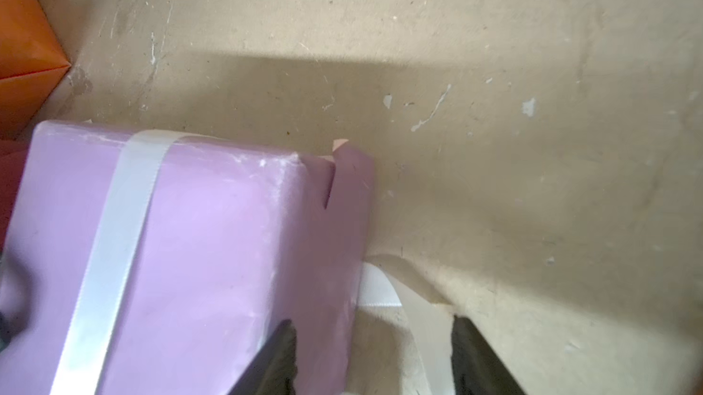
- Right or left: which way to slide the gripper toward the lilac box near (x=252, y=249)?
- left
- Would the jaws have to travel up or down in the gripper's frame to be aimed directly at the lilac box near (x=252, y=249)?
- up
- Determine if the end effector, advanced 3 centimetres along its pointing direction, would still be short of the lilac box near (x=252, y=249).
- no
